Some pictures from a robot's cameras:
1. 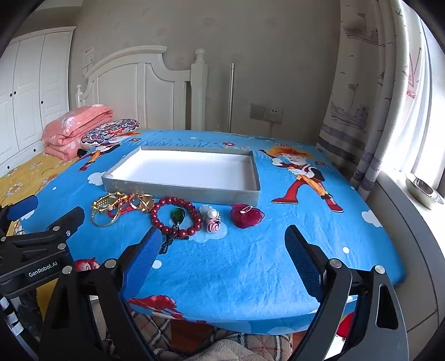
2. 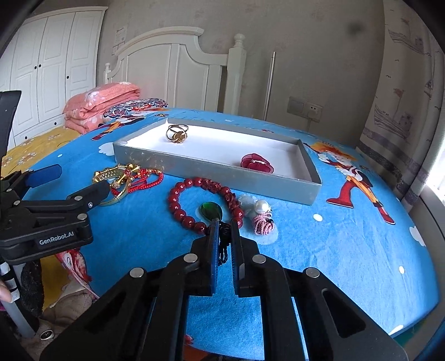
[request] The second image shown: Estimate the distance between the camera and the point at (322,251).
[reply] 5.5 inches
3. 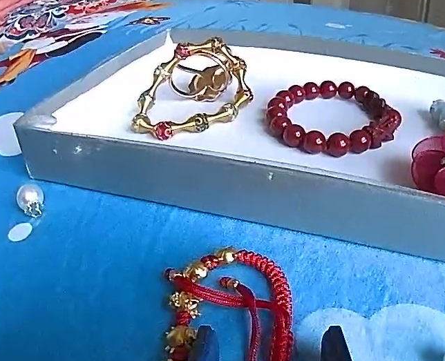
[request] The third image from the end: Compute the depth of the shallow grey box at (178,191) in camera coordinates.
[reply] 10.6 inches
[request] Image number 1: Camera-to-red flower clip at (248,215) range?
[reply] 9.2 inches
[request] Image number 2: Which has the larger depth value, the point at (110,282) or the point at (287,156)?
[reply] The point at (287,156)
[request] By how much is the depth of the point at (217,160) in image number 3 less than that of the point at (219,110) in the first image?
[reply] 30.5 inches
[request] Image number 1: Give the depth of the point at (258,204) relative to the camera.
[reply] 11.3 inches
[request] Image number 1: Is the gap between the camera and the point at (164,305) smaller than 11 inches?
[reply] Yes
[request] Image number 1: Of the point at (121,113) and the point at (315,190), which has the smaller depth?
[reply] The point at (315,190)
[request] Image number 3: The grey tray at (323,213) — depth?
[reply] 6.3 inches
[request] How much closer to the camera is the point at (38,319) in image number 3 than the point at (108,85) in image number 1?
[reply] 34.4 inches
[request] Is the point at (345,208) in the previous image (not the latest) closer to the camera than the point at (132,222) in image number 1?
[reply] Yes
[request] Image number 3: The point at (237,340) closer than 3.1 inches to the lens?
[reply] No
